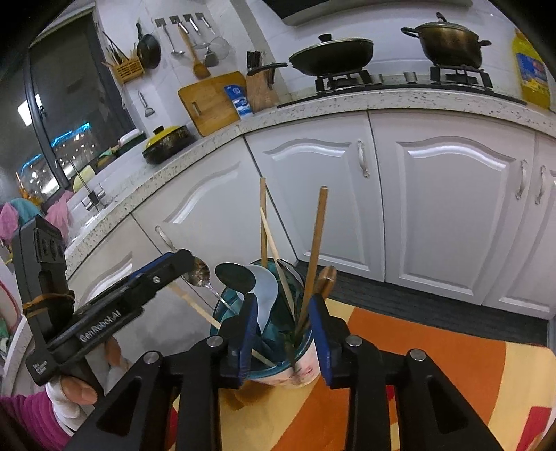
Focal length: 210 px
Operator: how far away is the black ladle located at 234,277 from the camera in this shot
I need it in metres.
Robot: Roughly 0.206 metres from the viewpoint.
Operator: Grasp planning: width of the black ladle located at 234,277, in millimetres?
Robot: Maybe 26 millimetres.
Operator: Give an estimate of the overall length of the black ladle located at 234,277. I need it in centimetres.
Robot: 4.3 centimetres.
